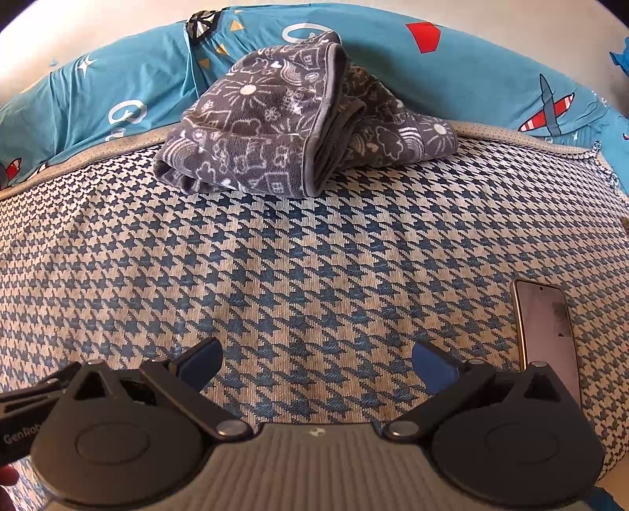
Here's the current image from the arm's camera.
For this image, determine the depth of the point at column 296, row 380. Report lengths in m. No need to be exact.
About 0.20m
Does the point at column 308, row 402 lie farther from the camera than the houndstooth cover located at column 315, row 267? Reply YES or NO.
NO
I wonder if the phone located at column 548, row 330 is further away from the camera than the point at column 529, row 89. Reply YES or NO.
NO
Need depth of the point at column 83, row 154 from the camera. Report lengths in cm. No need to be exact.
About 33cm
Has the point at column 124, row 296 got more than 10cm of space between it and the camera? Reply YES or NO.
YES
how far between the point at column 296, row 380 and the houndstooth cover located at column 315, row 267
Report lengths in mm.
About 98mm
